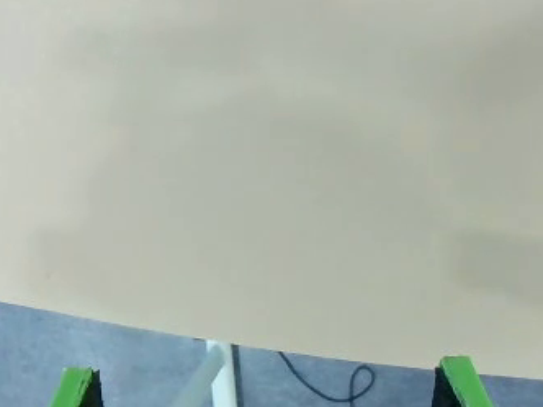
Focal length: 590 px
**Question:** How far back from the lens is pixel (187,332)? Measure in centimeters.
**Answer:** 29.0cm

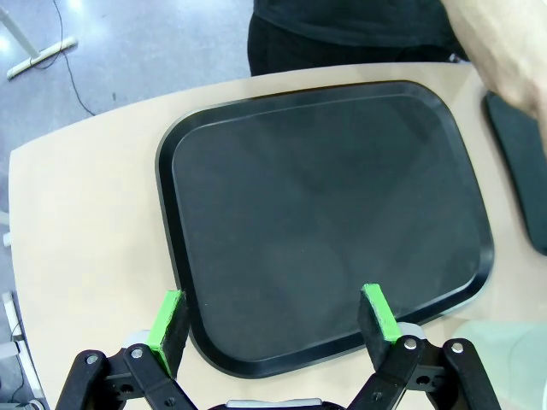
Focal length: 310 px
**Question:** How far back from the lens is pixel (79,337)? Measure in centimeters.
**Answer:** 25.6cm

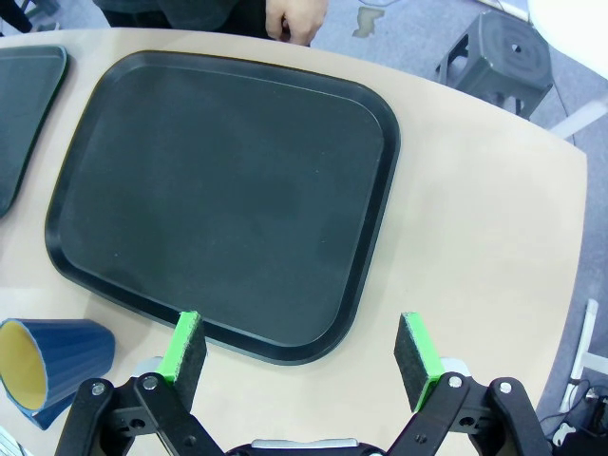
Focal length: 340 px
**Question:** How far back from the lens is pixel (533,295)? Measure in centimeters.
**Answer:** 28.9cm

